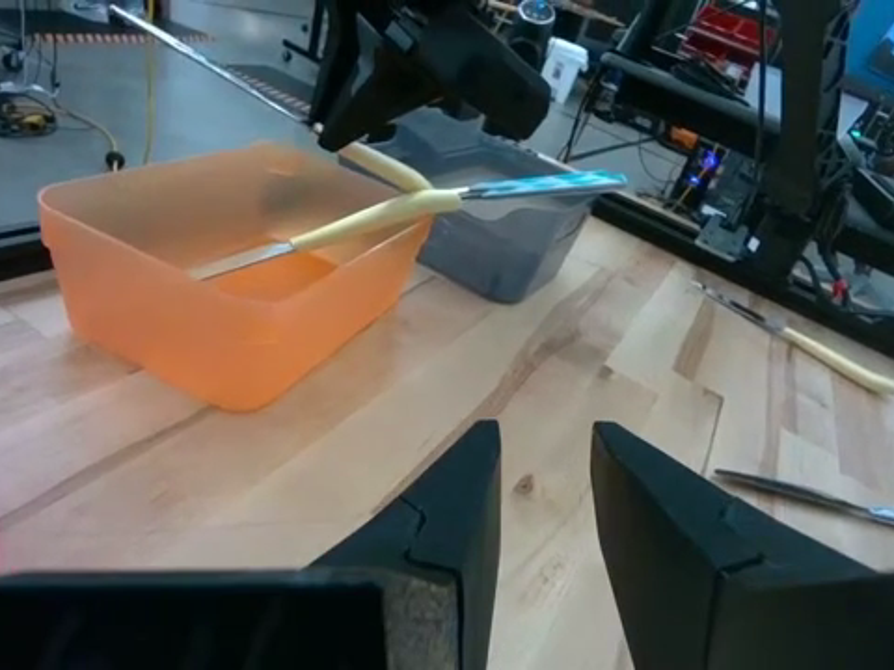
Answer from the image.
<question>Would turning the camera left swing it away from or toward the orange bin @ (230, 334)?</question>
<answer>Toward.</answer>
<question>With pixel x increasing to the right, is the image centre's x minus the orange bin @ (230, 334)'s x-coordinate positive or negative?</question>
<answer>Positive.</answer>
